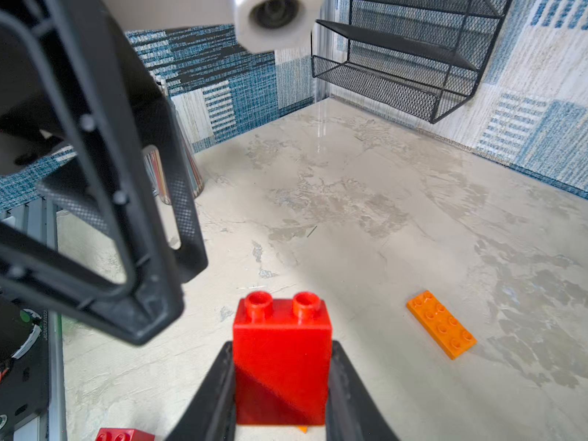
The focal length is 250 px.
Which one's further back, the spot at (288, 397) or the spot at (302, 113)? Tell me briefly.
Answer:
The spot at (302, 113), I'd say.
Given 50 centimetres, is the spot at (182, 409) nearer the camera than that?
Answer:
yes
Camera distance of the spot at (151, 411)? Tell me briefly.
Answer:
24.0 centimetres from the camera.
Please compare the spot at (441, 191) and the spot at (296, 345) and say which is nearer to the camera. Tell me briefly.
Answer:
The spot at (296, 345) is closest.
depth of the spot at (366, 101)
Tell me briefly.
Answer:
65.3 centimetres, roughly.
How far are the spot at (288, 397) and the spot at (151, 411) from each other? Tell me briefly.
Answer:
Roughly 24.2 centimetres.
